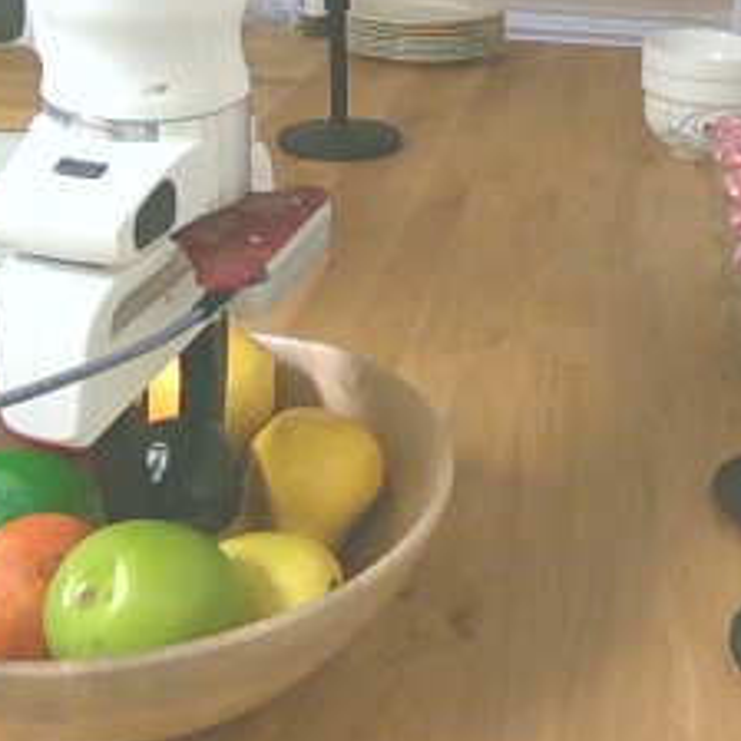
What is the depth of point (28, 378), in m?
0.510
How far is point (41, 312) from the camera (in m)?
0.503
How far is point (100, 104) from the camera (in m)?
0.522
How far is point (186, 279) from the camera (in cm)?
59.1
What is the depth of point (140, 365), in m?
0.561
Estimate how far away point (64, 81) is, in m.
0.528
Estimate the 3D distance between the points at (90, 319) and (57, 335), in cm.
1.4
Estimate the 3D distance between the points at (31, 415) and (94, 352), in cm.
3.4
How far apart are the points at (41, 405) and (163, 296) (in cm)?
7.7
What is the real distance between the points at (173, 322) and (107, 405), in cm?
5.7
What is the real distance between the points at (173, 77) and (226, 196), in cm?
6.2
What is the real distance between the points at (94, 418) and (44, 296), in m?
0.059
